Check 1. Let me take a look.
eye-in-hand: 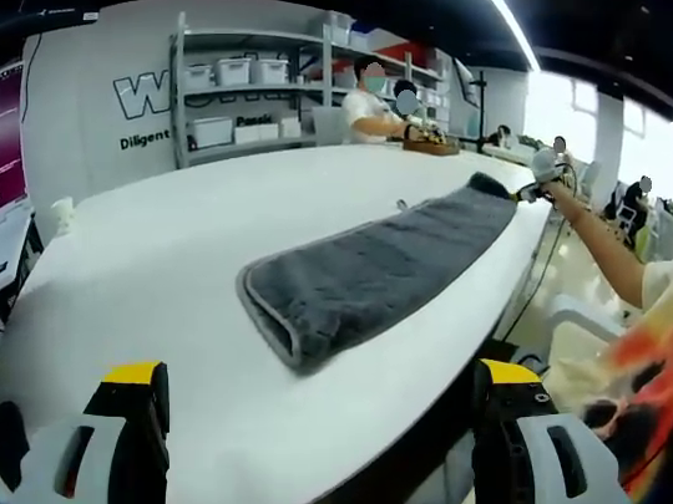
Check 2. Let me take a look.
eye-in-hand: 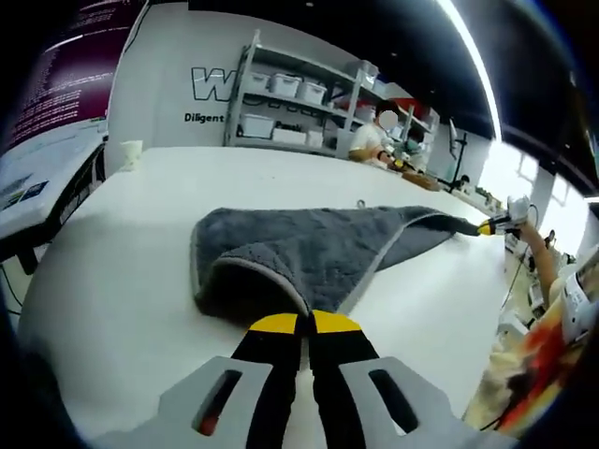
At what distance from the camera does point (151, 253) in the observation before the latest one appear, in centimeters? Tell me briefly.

Somewhere near 34.2cm.

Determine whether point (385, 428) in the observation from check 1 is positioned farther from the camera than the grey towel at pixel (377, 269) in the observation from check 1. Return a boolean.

false

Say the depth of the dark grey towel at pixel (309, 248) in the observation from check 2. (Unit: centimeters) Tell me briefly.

Close to 22.4cm.

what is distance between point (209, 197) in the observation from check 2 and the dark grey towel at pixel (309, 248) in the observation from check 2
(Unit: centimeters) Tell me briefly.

Around 23.2cm.

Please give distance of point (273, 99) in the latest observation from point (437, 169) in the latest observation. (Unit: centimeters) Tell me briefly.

The distance is about 485.3cm.

